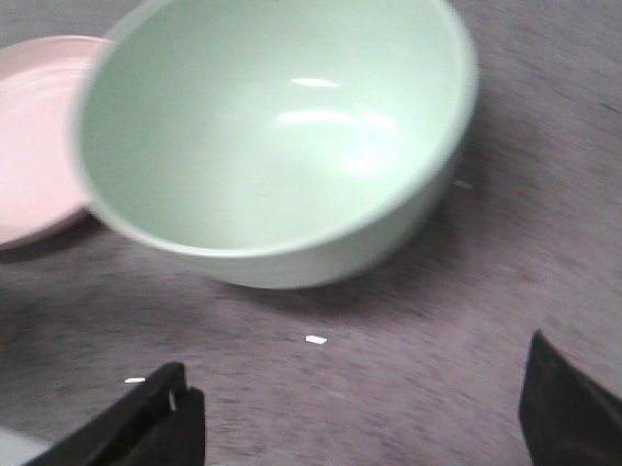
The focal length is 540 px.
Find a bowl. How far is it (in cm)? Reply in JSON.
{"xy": [269, 141], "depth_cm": 35.0}
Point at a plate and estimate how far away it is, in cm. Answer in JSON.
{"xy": [42, 70], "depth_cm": 43.6}
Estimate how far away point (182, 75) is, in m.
0.32
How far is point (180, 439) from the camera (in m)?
0.10
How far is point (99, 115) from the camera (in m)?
0.28
